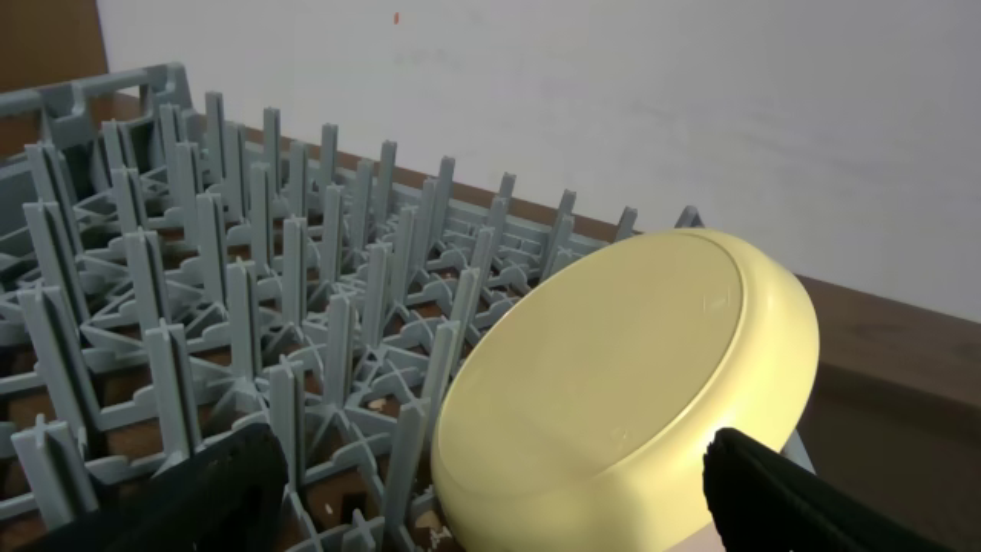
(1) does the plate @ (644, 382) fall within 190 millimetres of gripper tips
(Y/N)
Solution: Y
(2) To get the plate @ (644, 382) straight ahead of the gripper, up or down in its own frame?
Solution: down
